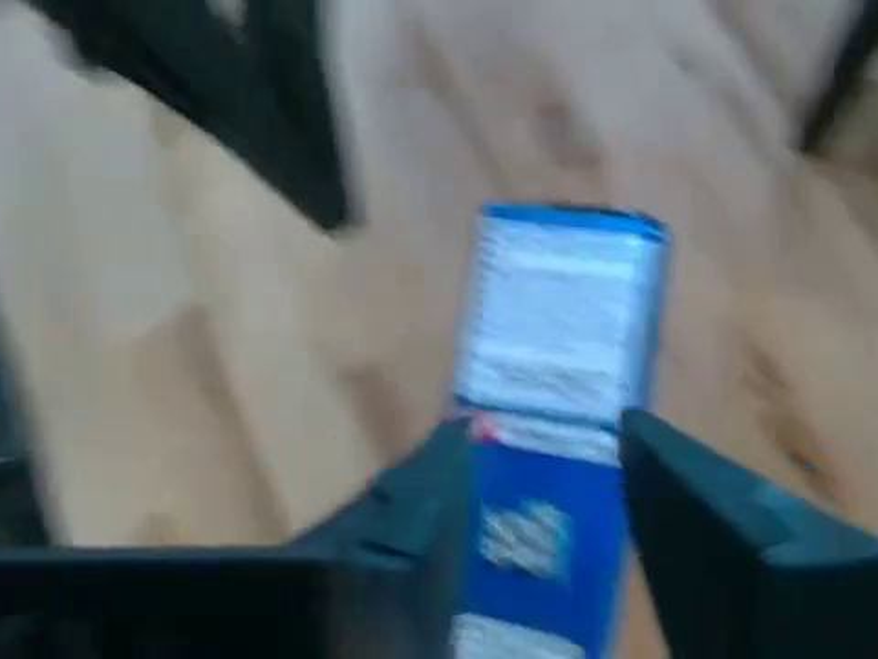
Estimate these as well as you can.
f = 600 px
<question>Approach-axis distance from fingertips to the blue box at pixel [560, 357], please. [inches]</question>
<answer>0.9 inches.</answer>
